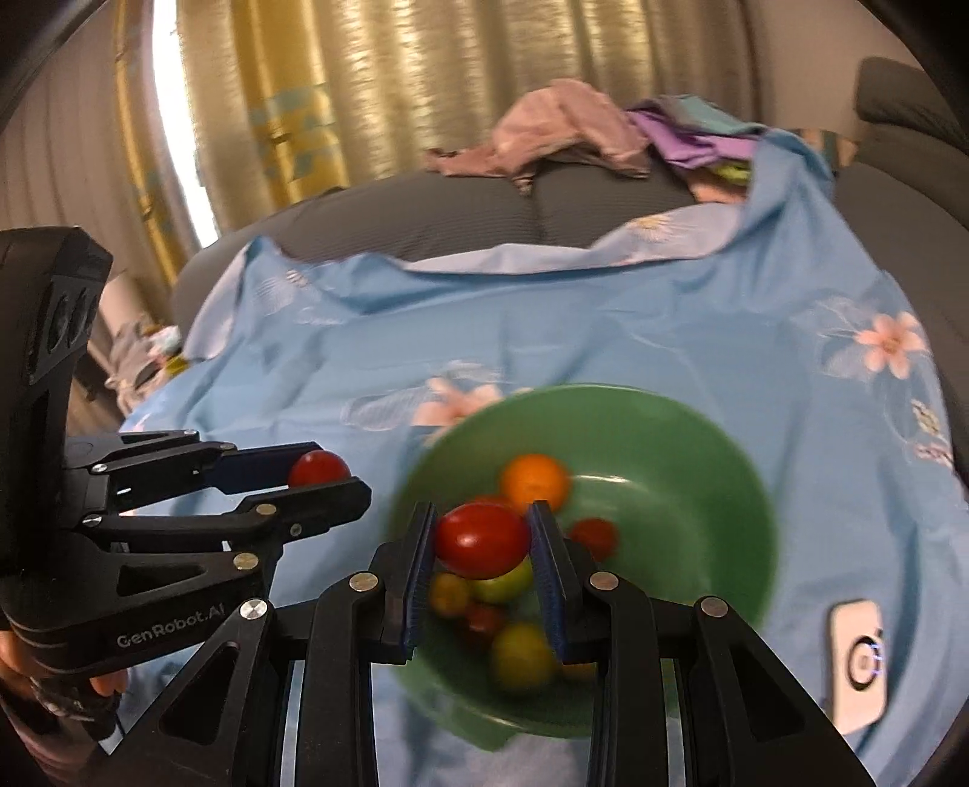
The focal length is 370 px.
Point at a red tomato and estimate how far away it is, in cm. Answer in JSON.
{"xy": [482, 539], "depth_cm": 10.6}
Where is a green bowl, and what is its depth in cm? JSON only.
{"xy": [684, 498], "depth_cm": 21.7}
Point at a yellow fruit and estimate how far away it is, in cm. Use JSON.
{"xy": [522, 660], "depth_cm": 15.8}
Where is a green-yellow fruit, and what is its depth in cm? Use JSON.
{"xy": [509, 586], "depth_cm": 20.0}
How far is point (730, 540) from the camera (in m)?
0.17
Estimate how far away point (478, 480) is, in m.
0.25
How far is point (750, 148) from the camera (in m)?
0.34
